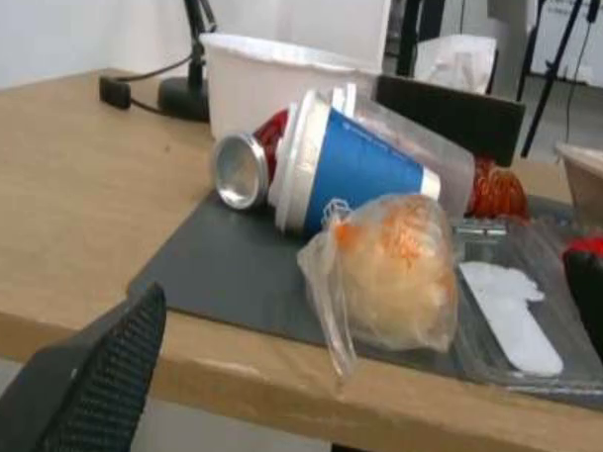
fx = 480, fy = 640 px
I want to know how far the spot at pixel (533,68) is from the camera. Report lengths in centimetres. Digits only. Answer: 243
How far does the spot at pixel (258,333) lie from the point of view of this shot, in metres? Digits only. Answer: 0.26
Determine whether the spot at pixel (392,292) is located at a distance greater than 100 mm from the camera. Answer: Yes
